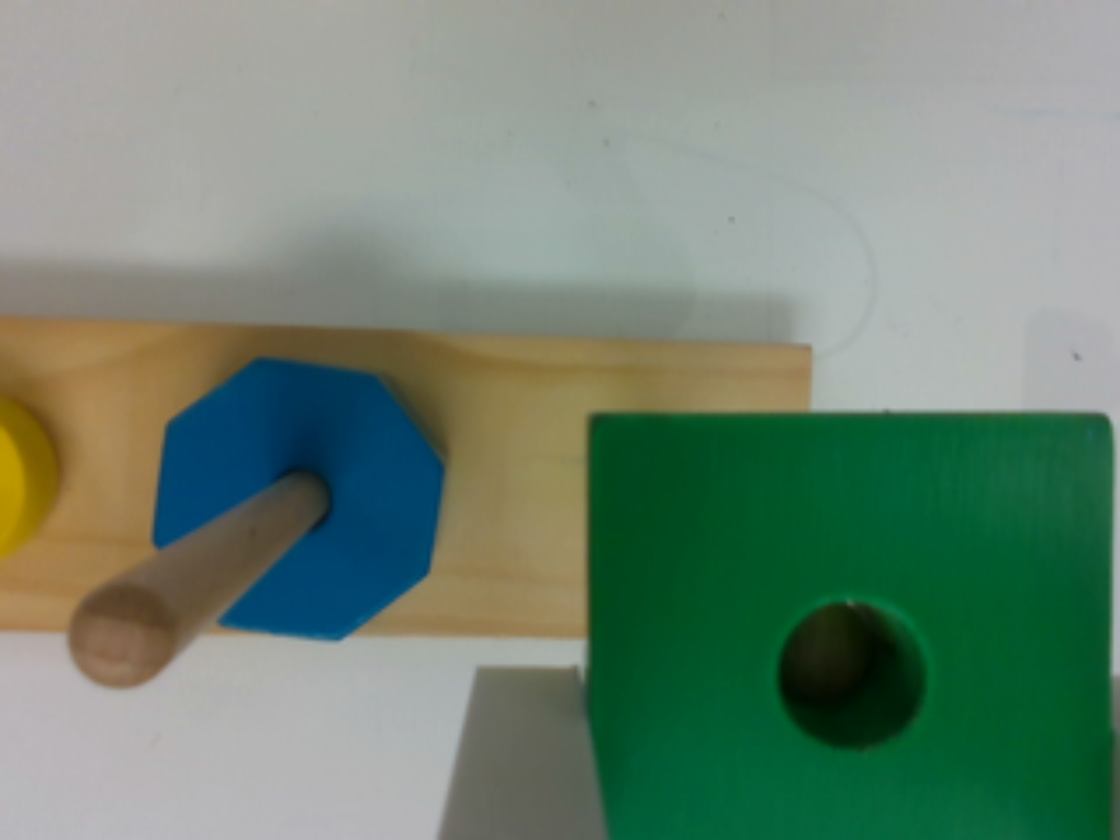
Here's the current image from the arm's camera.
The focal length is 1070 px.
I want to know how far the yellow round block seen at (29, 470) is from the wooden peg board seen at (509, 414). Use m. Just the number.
0.125

